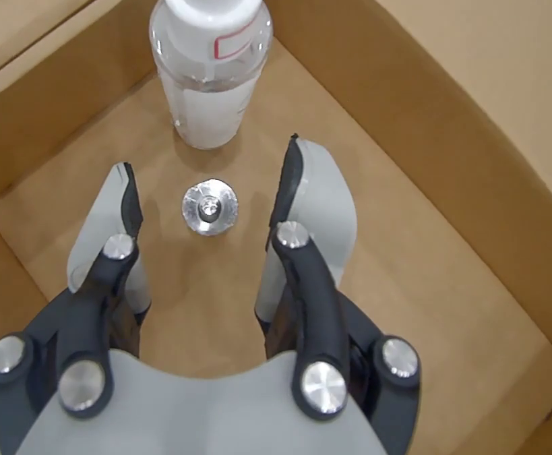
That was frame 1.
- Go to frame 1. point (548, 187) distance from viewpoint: 14.7 cm
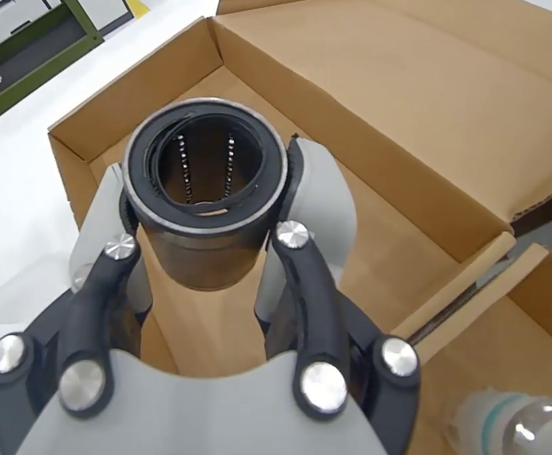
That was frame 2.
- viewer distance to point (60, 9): 84.8 cm
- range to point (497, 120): 22.8 cm
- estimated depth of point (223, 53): 33.3 cm
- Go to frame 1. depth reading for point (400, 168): 20.5 cm
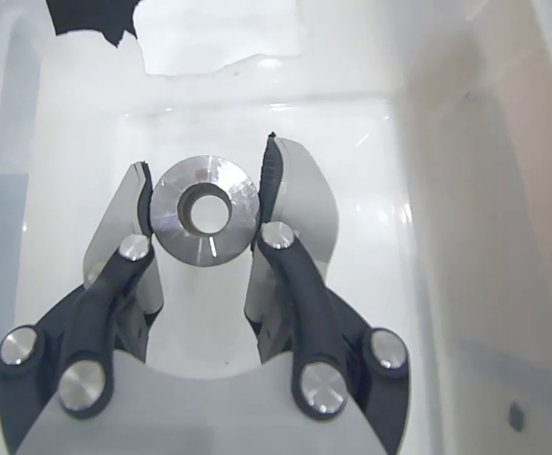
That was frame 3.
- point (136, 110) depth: 18.6 cm
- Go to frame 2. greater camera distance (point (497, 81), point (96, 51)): point (96, 51)
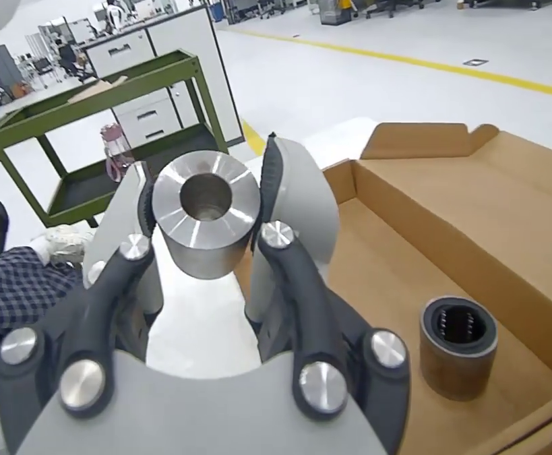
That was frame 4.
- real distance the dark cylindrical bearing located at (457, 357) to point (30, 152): 386.1 cm
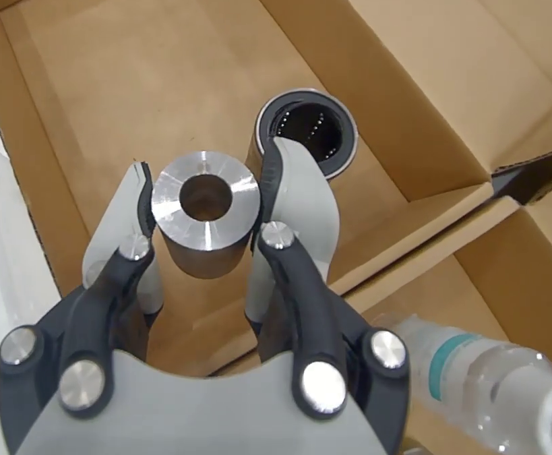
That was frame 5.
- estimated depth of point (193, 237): 10.1 cm
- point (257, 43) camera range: 23.5 cm
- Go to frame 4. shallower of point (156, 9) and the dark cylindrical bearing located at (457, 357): the dark cylindrical bearing located at (457, 357)
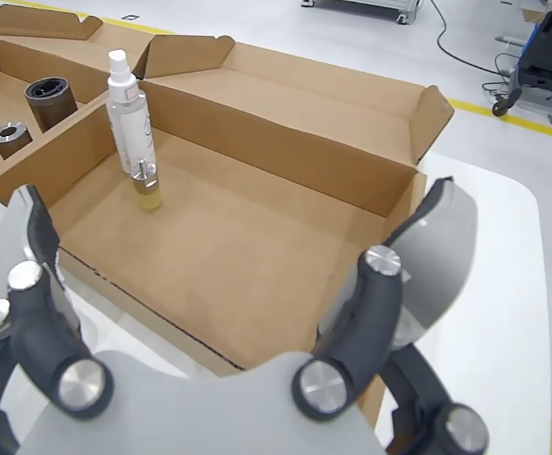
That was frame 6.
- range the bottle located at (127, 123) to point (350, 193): 23.8 cm
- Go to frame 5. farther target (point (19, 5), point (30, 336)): point (19, 5)
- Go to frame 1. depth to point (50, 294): 16.6 cm
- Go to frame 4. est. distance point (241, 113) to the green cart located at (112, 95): 176.2 cm
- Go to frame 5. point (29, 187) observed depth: 14.8 cm
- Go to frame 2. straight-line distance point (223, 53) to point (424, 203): 25.9 cm
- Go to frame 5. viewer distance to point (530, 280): 19.9 cm
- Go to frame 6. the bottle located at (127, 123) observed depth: 28.2 cm
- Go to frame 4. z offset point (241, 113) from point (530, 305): 219.9 cm
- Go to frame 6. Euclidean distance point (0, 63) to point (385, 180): 61.3 cm
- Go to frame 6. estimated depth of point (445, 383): 27.3 cm
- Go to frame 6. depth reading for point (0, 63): 42.3 cm
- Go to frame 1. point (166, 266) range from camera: 17.9 cm
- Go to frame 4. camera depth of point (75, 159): 248.2 cm
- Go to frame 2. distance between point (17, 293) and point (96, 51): 40.9 cm
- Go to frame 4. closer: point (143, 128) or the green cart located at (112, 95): the green cart located at (112, 95)
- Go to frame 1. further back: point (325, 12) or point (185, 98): point (325, 12)
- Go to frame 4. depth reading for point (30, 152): 289.4 cm
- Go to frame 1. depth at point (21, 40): 10.4 cm
